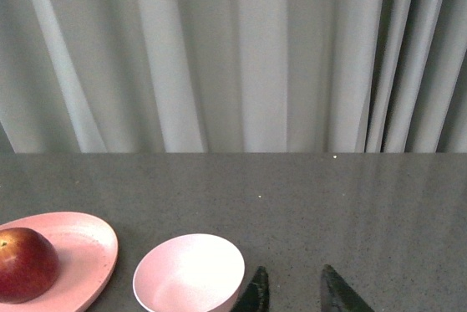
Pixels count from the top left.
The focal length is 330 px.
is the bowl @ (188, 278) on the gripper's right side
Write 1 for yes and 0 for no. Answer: 0
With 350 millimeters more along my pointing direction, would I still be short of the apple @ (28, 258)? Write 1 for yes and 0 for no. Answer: 0
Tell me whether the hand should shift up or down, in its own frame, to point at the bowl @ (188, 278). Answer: For pointing at the bowl @ (188, 278), the required vertical shift in the gripper frame is down.
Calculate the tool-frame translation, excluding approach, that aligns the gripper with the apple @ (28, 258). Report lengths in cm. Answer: In the gripper's own frame, pointing the fingers straight at the apple @ (28, 258) calls for a shift of 26.9 centimeters to the left and 16.5 centimeters down.
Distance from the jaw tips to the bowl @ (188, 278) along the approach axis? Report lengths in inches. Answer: Close to 8.9 inches.
